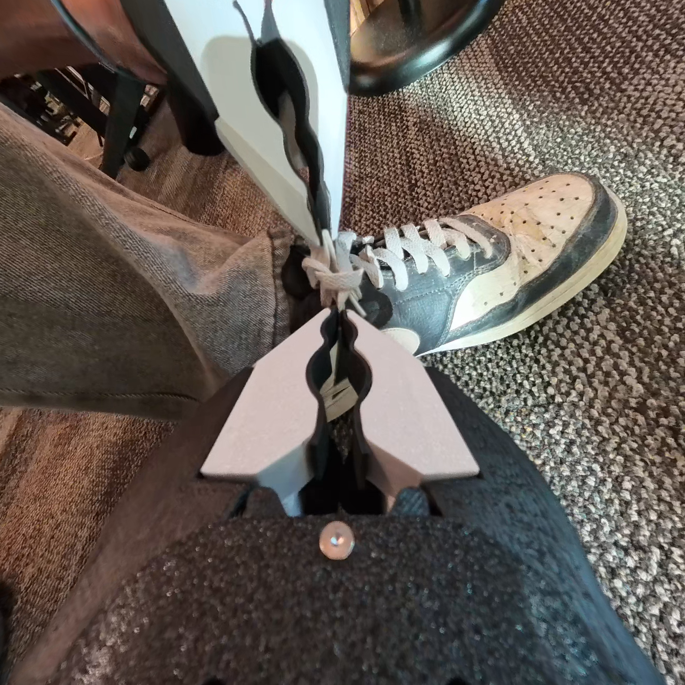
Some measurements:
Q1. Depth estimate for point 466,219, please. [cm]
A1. 19.9

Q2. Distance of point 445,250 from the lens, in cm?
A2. 17.2

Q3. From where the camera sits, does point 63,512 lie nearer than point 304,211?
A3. no

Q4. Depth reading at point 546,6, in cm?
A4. 33.0

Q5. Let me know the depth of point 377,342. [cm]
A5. 10.8

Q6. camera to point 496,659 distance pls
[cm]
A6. 3.8

